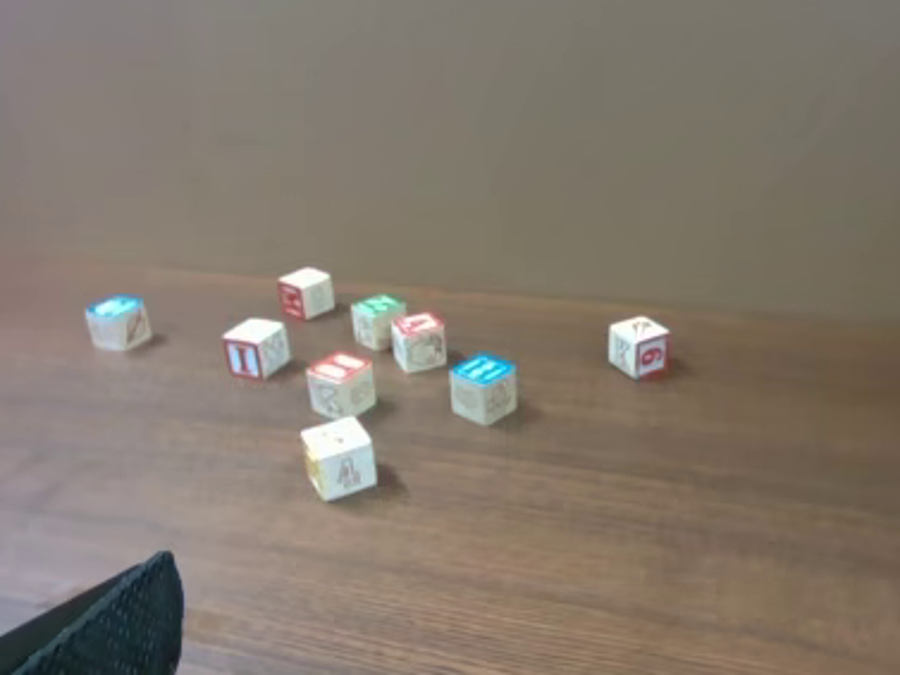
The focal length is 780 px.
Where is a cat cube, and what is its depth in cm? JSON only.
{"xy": [259, 356], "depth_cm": 52.7}
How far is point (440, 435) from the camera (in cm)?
46.7
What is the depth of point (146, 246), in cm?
72.8
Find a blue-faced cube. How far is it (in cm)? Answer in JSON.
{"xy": [115, 318], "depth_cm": 56.6}
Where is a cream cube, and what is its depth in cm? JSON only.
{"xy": [640, 337], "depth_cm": 51.8}
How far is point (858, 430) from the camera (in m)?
0.46
